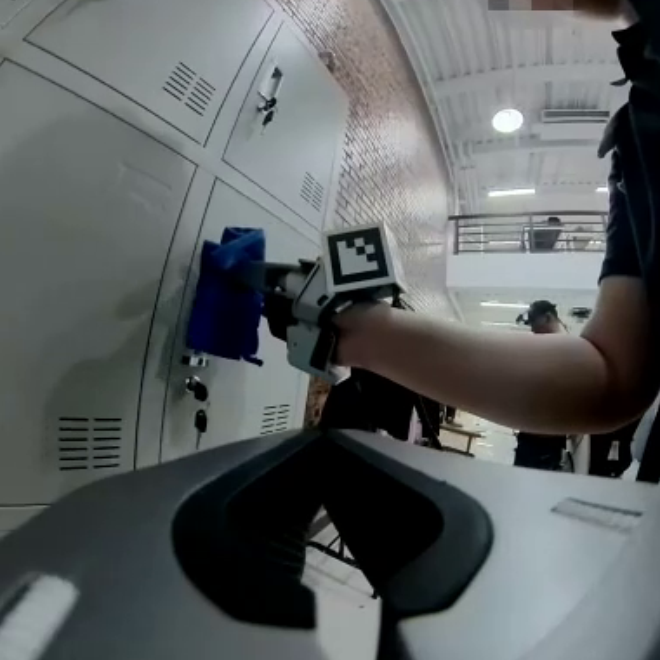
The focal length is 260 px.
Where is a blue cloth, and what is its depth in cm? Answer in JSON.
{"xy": [226, 315], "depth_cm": 29.9}
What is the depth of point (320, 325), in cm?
25.5
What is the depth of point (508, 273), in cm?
362.8
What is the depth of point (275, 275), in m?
0.277
